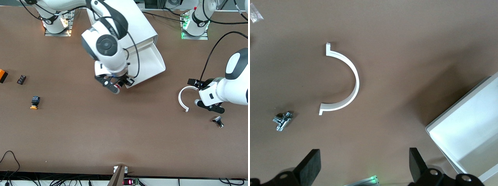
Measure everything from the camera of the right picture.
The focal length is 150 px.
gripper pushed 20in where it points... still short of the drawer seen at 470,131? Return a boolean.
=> false
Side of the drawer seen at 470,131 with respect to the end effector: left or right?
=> To reach the drawer seen at 470,131, the hand has to go right.
